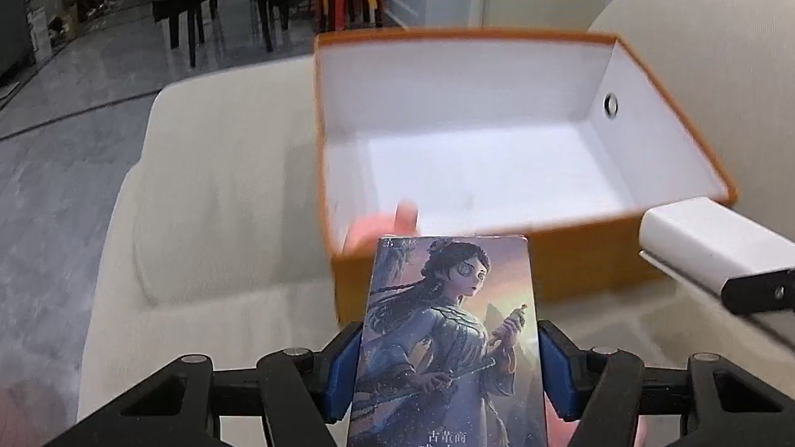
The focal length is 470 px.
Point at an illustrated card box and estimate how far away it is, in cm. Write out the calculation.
Pixel: (450, 374)
Opposite edges: (360, 349), (538, 348)
Apparent size = sqrt((538 - 360)^2 + (349 - 348)^2) = 178 px
Physical size: about 4.9 cm
Depth = focal length * physical size / apparent size = 470 * 4.9 / 178 = 12.9 cm
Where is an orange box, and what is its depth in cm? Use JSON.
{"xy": [547, 136], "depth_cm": 48.3}
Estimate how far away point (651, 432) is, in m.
0.269
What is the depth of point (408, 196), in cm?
40.9
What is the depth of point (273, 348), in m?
0.314
